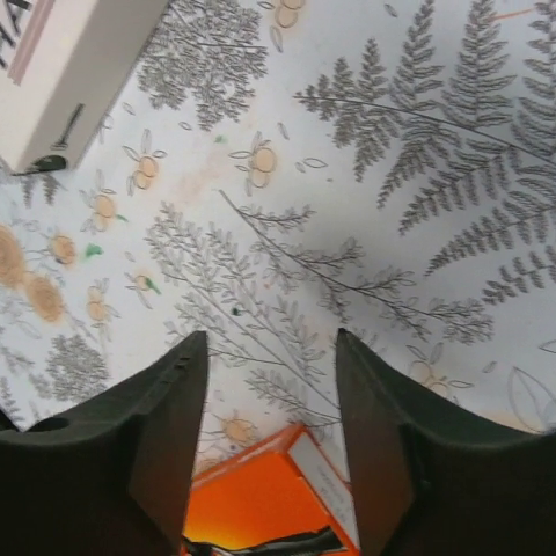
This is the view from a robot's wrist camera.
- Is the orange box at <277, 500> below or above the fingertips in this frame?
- below
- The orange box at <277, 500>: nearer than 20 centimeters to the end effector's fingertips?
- yes
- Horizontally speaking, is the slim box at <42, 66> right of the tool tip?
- no
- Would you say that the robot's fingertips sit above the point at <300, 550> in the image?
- yes
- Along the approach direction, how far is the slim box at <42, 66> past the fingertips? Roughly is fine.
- 10 centimeters
